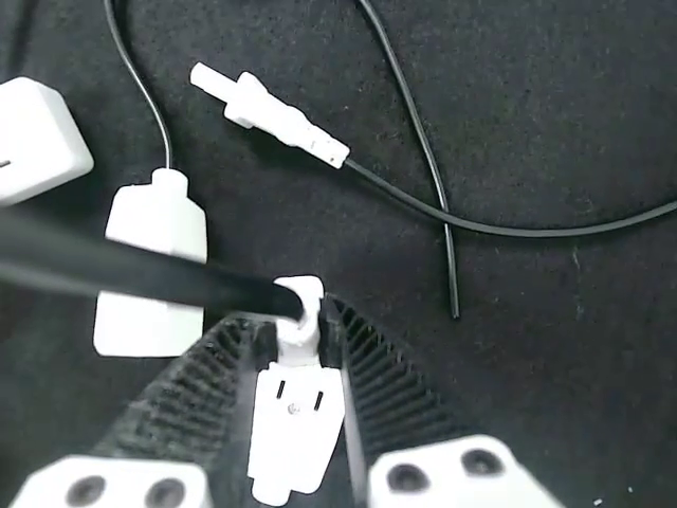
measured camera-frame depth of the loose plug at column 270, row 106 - 0.143 metres
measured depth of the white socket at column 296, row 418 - 0.146 metres
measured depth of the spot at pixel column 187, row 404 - 0.090 metres
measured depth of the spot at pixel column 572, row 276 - 0.160 metres
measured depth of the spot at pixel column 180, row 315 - 0.142 metres
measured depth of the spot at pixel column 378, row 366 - 0.104 metres
